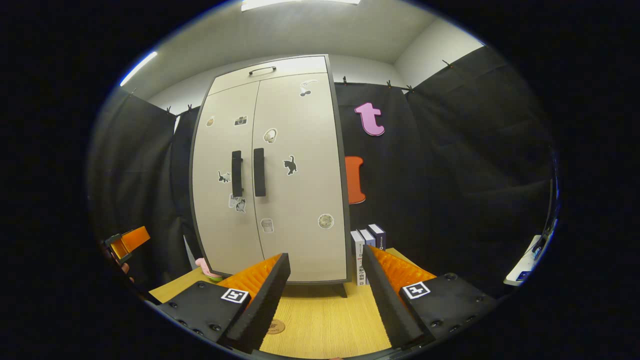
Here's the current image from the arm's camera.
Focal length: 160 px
Query: Range to the surface at [447, 153] in cm? Just the number.
Result: 76.9
Query: Say the depth of the surface at [259, 90]. Use cm. Just the number.
Result: 47.1
Query: Tell me if the surface at [313, 183] is nearer to the camera than 24 cm. Answer yes or no.
Result: No.
